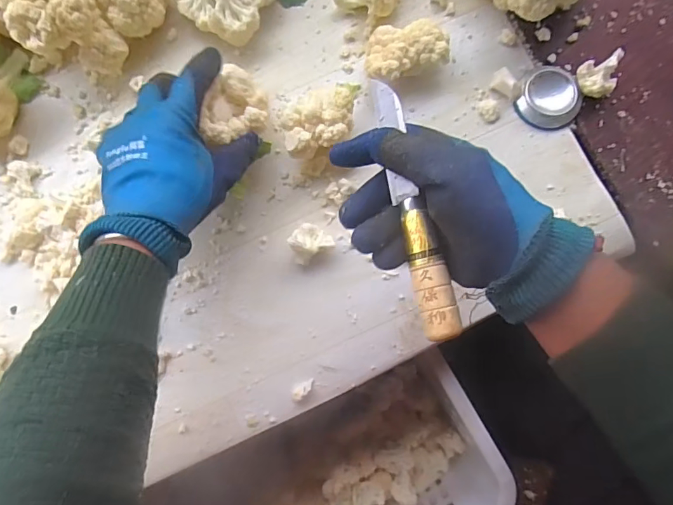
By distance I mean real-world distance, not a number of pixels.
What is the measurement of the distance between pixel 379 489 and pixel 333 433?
10.1 cm

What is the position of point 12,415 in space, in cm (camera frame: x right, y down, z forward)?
(-18.8, 9.5, 27.1)

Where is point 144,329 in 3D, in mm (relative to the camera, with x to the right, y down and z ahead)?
(-139, 56, 336)

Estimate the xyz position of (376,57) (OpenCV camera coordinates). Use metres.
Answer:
(0.038, -0.184, 0.438)

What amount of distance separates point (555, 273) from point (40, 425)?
30.3 cm

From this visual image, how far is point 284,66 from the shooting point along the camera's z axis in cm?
48.6

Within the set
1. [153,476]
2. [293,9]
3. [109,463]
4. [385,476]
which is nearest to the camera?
[109,463]

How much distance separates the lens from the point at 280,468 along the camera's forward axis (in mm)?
658

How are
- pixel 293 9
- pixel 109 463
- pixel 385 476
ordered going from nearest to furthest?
pixel 109 463
pixel 293 9
pixel 385 476

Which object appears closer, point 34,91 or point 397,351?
point 397,351

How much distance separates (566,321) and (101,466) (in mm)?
287

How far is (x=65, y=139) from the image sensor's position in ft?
1.637

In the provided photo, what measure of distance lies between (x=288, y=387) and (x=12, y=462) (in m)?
0.230

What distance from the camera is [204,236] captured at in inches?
18.47

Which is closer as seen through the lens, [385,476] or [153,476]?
[153,476]

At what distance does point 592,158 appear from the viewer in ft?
1.491

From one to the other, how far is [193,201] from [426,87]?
26.3 centimetres

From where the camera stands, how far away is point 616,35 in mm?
466

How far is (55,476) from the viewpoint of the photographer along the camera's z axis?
0.845ft

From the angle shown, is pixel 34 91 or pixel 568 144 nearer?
pixel 568 144

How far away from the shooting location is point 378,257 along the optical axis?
0.314m

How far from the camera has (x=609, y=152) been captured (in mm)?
454

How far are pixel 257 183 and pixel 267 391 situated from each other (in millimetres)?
205
